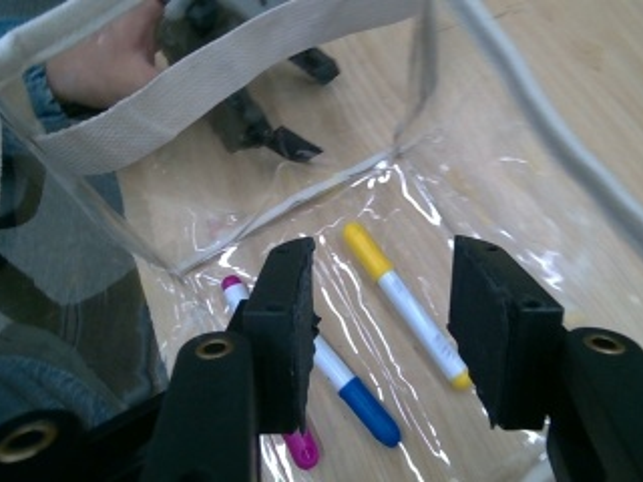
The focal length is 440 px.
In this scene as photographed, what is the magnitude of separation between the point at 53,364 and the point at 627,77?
0.545m

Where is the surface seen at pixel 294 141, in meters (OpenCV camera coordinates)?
(-0.020, -0.075, 0.329)

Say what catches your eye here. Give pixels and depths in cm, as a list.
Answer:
- yellow marker [404, 302]: 29.5 cm

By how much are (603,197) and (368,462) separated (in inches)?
8.79

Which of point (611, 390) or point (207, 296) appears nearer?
point (611, 390)

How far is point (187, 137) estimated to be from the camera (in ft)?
1.225

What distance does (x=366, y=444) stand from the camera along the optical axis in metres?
0.272

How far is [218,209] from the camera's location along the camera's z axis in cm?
34.5

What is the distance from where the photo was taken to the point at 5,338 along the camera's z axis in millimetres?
398

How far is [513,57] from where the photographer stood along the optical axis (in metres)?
0.122

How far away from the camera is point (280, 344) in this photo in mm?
73

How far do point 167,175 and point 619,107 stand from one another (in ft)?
1.240

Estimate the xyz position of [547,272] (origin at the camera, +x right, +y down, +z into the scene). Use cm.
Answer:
(16.2, 2.2, 30.3)

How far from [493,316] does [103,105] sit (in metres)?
0.311

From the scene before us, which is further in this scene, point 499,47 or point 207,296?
point 207,296

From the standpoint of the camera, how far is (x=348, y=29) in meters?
0.219

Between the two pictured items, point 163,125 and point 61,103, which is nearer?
point 163,125

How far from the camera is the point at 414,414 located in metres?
0.276
